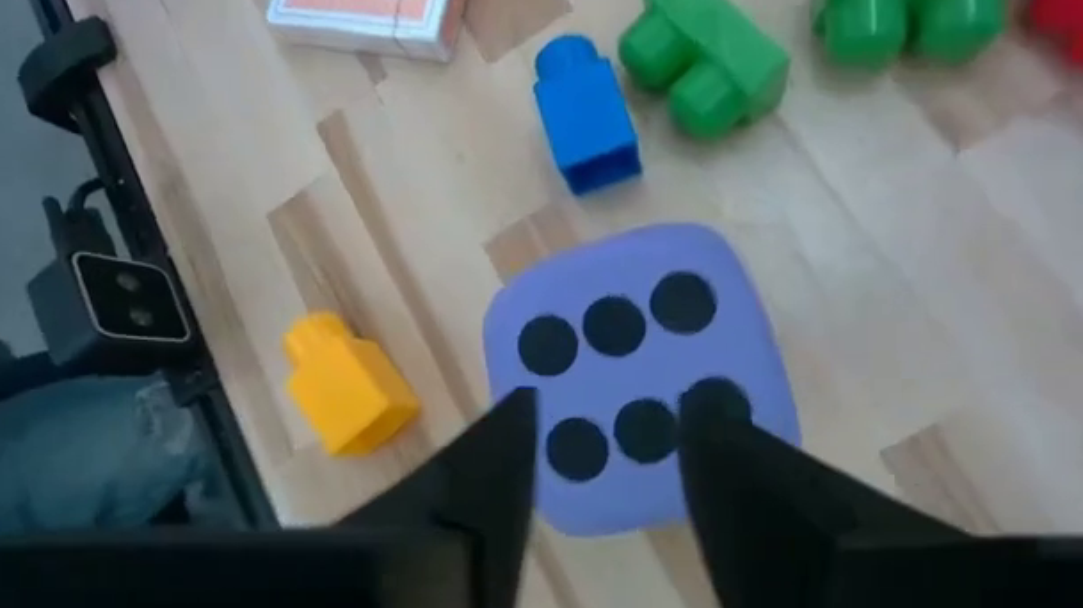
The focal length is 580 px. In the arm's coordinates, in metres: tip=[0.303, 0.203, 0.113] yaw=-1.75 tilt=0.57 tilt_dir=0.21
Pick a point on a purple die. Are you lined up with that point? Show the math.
Purple die: pixel (639, 372)
Going straight down, the gripper lands at: (633, 410)
Gap right in the picture ≈ 0.001 m
Gap up in the picture ≈ 0.009 m
Picture right, in the arm's axes = (cos(yaw), sin(yaw)) = (cos(-1.75), sin(-1.75)) = (-0.178, -0.984)
Picture up, in the arm's axes = (-sin(yaw), cos(yaw)) = (0.984, -0.178)
Move = gap right * picture right + gap up * picture up = 0.001 * (-0.178, -0.984) + 0.009 * (0.984, -0.178) = (0.009, -0.003) m
New position = tip + move = (0.303, 0.203) + (0.009, -0.003) = (0.312, 0.200) m
Length of the move = sqrt(0.009^2 + (-0.003)^2) = 0.009 m
Lined up (within 0.02 m)? 0.009 < 0.02, so yes
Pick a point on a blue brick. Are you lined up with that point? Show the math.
Blue brick: pixel (585, 120)
Going straight down, the gripper lands at: (633, 410)
Gap right in the picture ≈ -0.021 m
Gap up in the picture ≈ 0.108 m
Picture right, in the arm's axes = (cos(yaw), sin(yaw)) = (cos(-1.75), sin(-1.75)) = (-0.178, -0.984)
Picture up, in the arm's axes = (-sin(yaw), cos(yaw)) = (0.984, -0.178)
Move = gap right * picture right + gap up * picture up = -0.021 * (-0.178, -0.984) + 0.108 * (0.984, -0.178) = (0.110, 0.001) m
New position = tip + move = (0.303, 0.203) + (0.110, 0.001) = (0.413, 0.204) m
Length of the move = sqrt(0.110^2 + 0.001^2) = 0.110 m
Lined up (within 0.02 m)? 0.110 >= 0.02, so no
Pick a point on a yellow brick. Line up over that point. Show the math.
Yellow brick: pixel (345, 383)
Going straight down, the gripper lands at: (633, 410)
Gap right in the picture ≈ -0.116 m
Gap up in the picture ≈ 0.010 m
Picture right, in the arm's axes = (cos(yaw), sin(yaw)) = (cos(-1.75), sin(-1.75)) = (-0.178, -0.984)
Picture up, in the arm's axes = (-sin(yaw), cos(yaw)) = (0.984, -0.178)
Move = gap right * picture right + gap up * picture up = -0.116 * (-0.178, -0.984) + 0.010 * (0.984, -0.178) = (0.030, 0.112) m
New position = tip + move = (0.303, 0.203) + (0.030, 0.112) = (0.333, 0.315) m
Length of the move = sqrt(0.030^2 + 0.112^2) = 0.116 m
Lined up before moving (within 0.02 m)? 0.116 >= 0.02, so no
